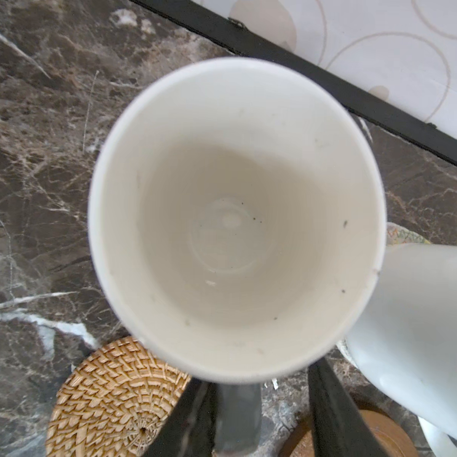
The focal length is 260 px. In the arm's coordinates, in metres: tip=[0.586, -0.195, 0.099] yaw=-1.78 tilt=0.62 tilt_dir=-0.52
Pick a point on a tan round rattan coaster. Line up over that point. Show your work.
Tan round rattan coaster: at (119, 394)
Spot straight below the gripper: (234, 325)
Error right in the picture ≈ -0.068 m
Error up in the picture ≈ -0.033 m
Picture right, in the arm's axes = (cos(yaw), sin(yaw)) = (cos(-1.78), sin(-1.78)) = (-0.208, -0.978)
Picture up, in the arm's axes = (-sin(yaw), cos(yaw)) = (0.978, -0.208)
Move = error right × picture right + error up × picture up = -0.068 × (-0.208, -0.978) + (-0.033) × (0.978, -0.208) = (-0.018, 0.073) m
New position = tip + move = (0.586, -0.195) + (-0.018, 0.073) = (0.568, -0.122) m
Length of the move = √((-0.018)² + 0.073²) = 0.075 m
Already lined up (within 0.02 m)? 0.075 ≥ 0.02, so no
